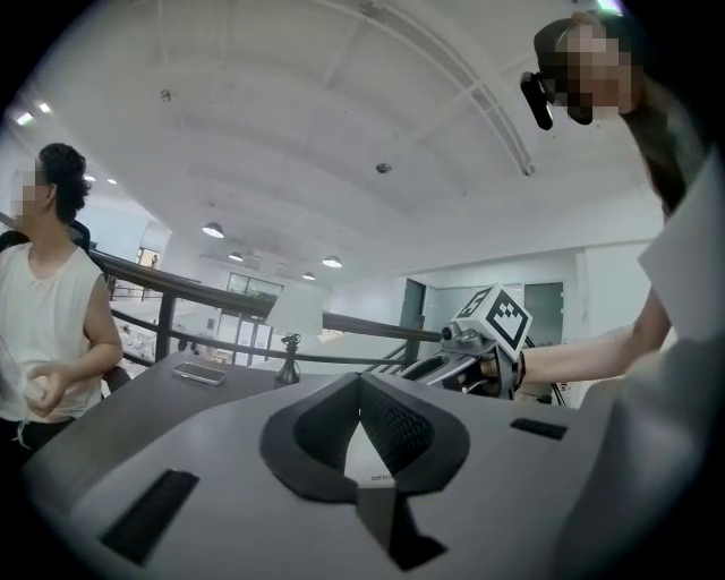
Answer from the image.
So how far away from us is point (493,222) in this picture?
(1) 126.9 centimetres
(2) 209.8 centimetres
Answer: (2)
What depth does the camera see point (517,305) at?
(1) 15.6 centimetres
(2) 67.6 centimetres
(3) 32.5 centimetres
Answer: (1)
For point (356,401) and point (454,167), which is farther from the camera?
(1) point (356,401)
(2) point (454,167)
Answer: (2)
How long would a straight line from point (493,222) to point (356,401) be?
(1) 305.5 centimetres
(2) 166.1 centimetres
(3) 90.3 centimetres
(4) 562.0 centimetres
Answer: (1)
I'd like to know which is nearer the camera: point (383,409) or point (399,134).
(1) point (383,409)
(2) point (399,134)
Answer: (1)
what is distance of point (459,384) to the camera
(1) 47.7 centimetres
(2) 7.8 centimetres
(3) 26.1 centimetres
(4) 14.3 centimetres
Answer: (4)
Using depth, how far is point (517,305) from point (459,384)?
(1) 7.3 centimetres
(2) 17.7 centimetres
(3) 11.4 centimetres
(4) 27.5 centimetres
Answer: (3)
